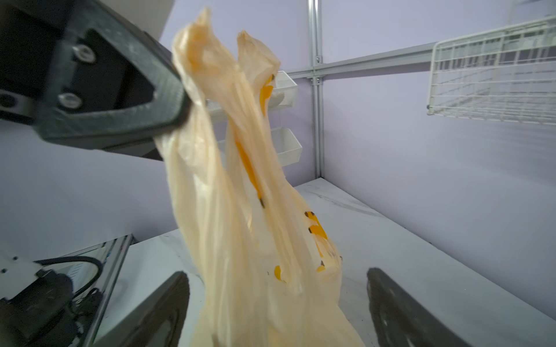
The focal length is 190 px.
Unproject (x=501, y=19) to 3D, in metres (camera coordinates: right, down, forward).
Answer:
(0.339, -0.208, 0.291)

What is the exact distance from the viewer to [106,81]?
0.316 feet

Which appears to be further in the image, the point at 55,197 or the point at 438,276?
the point at 55,197

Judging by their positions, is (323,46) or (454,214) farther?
(323,46)

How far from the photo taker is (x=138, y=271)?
0.500 metres

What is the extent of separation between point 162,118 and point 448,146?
0.513m

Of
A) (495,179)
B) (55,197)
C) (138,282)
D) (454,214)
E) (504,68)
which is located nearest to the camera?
(504,68)

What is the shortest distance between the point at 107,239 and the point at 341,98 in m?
0.869

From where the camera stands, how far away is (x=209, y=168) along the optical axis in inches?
2.90

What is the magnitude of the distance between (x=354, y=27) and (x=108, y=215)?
88.9 centimetres

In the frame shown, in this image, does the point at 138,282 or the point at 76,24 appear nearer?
the point at 76,24

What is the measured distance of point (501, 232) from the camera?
353mm

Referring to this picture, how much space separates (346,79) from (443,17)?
26.5 cm

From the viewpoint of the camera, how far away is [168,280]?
83 millimetres

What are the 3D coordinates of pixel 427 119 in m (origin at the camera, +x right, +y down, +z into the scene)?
(0.332, -0.098, 0.422)

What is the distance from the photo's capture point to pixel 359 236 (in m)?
0.501

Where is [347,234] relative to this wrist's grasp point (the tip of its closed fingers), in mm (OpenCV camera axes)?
(195, 114, 423)

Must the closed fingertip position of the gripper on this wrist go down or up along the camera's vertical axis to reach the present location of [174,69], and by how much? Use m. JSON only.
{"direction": "up", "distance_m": 0.086}

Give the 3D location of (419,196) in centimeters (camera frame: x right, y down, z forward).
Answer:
(35.3, 6.6, 47.6)

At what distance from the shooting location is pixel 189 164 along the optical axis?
0.247 ft

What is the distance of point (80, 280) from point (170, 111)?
0.680 m

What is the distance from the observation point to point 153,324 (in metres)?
0.070

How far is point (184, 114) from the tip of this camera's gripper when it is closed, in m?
0.080

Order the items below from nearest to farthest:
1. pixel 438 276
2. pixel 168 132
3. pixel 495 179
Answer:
pixel 168 132, pixel 495 179, pixel 438 276

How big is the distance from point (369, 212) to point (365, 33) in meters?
0.456

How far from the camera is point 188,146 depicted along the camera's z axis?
7.5 centimetres

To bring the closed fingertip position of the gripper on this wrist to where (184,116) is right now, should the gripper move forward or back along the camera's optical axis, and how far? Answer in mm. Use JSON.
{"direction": "back", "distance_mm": 22}
